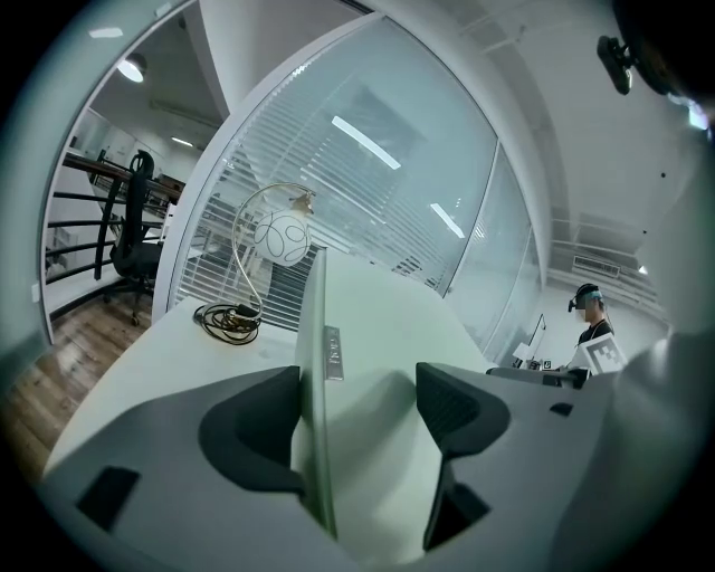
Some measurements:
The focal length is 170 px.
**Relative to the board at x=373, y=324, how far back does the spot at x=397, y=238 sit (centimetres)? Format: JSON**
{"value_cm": 52.6}

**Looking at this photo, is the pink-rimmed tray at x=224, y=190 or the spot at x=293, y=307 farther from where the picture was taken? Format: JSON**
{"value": null}

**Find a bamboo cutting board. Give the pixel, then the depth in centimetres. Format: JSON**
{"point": null, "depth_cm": null}

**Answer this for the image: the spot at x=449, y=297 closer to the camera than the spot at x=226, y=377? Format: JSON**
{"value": false}

